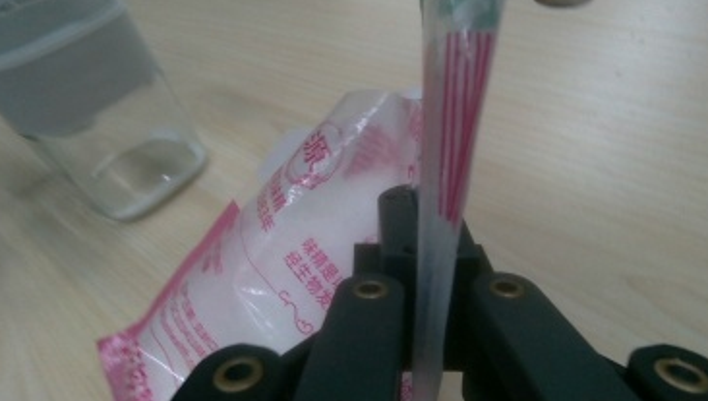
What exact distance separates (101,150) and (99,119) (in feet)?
0.071

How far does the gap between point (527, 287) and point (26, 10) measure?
0.921ft

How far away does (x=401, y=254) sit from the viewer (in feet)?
0.261

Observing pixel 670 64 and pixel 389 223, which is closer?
pixel 389 223

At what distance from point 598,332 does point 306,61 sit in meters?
0.285

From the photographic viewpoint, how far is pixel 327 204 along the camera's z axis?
154 millimetres

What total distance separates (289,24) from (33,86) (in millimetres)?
257

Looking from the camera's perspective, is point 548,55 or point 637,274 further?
point 548,55

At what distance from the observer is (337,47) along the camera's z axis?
35.5 cm

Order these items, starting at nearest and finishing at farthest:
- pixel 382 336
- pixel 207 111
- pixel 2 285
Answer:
pixel 382 336, pixel 2 285, pixel 207 111

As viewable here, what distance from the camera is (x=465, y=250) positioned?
0.080 meters

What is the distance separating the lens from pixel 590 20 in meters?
0.312

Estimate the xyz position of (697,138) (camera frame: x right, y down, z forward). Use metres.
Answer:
(0.184, -0.033, 0.214)

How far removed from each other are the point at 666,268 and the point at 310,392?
0.184 meters

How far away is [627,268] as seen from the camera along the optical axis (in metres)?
0.176

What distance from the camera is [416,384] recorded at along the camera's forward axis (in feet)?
0.257

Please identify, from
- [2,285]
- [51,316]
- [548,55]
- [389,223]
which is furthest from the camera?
[548,55]

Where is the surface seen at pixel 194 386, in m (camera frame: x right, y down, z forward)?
(-0.020, 0.024, 0.055)

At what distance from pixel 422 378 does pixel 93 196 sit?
0.763ft

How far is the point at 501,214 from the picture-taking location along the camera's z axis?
8.15 inches

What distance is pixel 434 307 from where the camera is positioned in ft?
0.255

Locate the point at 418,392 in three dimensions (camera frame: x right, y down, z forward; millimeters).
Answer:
(12, 36, 78)

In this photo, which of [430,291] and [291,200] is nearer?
[430,291]
